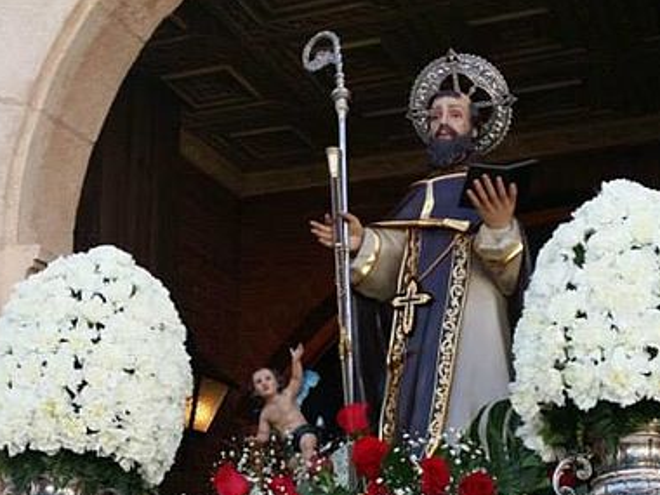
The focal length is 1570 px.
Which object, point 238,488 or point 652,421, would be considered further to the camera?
point 238,488

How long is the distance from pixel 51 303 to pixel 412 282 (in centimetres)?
124

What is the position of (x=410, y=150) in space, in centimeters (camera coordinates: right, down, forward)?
(47, -56, 910)

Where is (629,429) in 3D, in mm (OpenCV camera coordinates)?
(617, 375, 3200)

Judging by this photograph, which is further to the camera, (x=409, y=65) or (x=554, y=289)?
(x=409, y=65)

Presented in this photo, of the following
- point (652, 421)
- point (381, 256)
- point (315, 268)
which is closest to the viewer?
point (652, 421)

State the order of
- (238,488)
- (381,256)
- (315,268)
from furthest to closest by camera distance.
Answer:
(315,268)
(381,256)
(238,488)

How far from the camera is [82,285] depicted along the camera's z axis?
4.03 metres

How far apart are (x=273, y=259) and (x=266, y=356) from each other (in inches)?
24.0

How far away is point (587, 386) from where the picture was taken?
318cm

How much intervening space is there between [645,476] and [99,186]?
371 centimetres

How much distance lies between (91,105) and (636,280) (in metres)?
2.42

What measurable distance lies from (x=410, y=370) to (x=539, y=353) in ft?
4.41

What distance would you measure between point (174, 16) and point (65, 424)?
14.1 ft

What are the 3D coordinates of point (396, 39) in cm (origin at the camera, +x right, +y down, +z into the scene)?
(34, -105, 797)

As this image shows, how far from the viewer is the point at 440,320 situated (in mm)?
4655

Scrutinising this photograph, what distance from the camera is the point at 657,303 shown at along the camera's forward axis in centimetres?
326

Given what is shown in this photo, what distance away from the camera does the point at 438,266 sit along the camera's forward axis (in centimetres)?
478

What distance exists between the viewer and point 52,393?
3.81 m

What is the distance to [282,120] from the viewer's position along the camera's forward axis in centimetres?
901

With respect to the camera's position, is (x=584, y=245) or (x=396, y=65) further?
(x=396, y=65)

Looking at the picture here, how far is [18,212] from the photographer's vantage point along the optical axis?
4907 mm

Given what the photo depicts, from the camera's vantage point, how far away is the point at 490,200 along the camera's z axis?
4.48 metres
